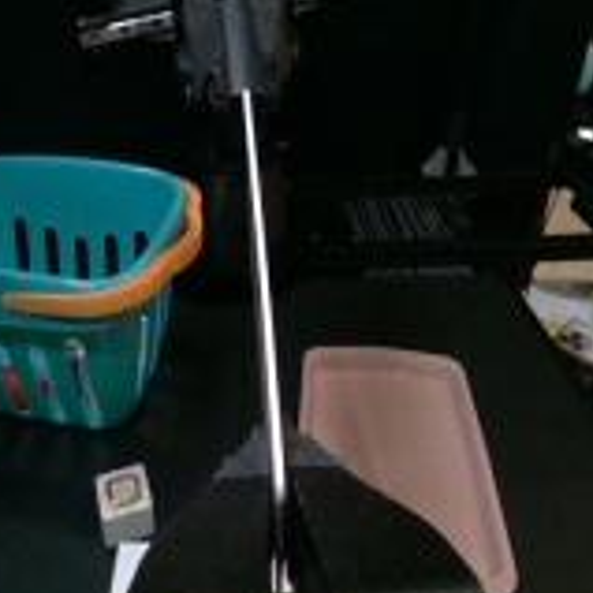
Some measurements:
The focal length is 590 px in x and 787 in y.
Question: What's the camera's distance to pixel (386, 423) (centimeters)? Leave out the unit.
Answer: 48.5

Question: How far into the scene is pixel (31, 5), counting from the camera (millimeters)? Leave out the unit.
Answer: 673

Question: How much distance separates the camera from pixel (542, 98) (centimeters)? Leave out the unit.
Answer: 79.7

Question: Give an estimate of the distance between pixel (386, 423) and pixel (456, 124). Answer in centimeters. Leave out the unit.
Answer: 40.5

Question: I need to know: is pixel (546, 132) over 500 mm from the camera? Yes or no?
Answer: Yes.

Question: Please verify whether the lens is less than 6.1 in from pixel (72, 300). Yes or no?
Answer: No.

